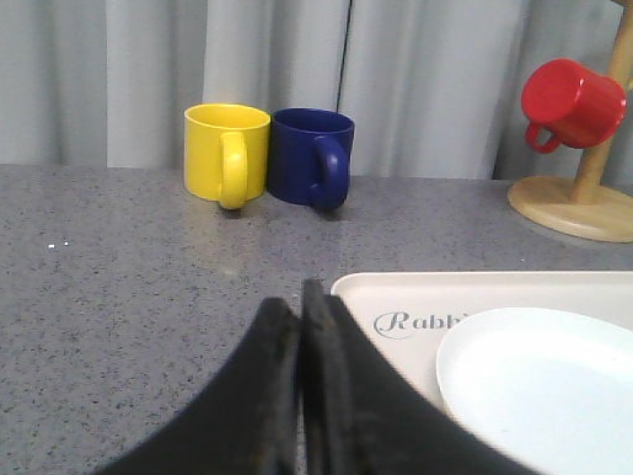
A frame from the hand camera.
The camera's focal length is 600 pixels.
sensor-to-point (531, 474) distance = 0.063m
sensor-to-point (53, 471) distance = 0.306m
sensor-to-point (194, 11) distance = 0.624m
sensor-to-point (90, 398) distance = 0.352m
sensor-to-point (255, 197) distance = 0.626m
